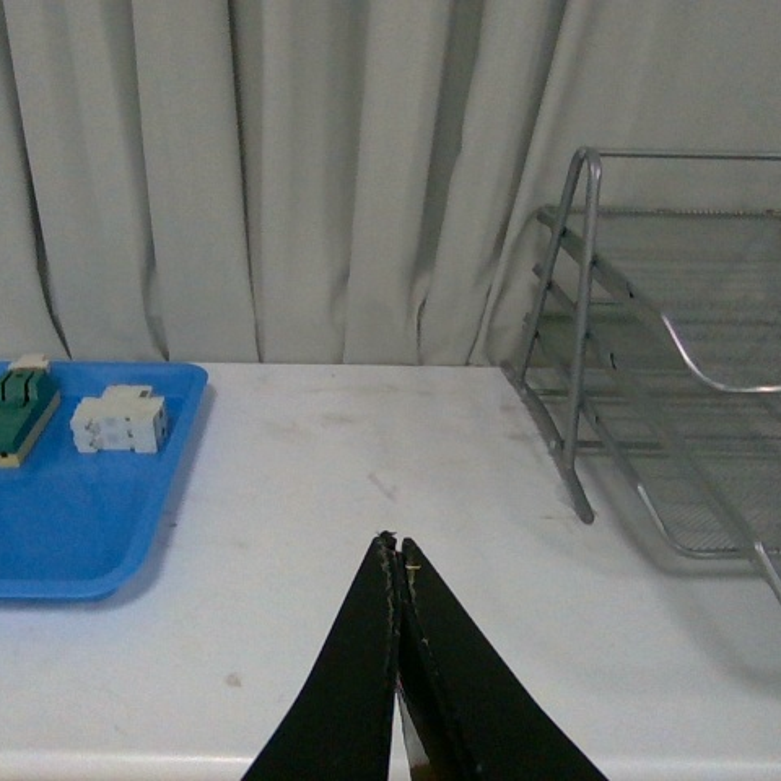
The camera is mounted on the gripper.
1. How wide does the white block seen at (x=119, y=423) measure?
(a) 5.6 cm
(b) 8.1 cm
b
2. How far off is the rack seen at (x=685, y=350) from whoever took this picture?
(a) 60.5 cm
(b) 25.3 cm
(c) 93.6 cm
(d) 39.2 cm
d
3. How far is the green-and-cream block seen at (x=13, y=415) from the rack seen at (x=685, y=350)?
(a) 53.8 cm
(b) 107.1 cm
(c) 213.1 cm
a
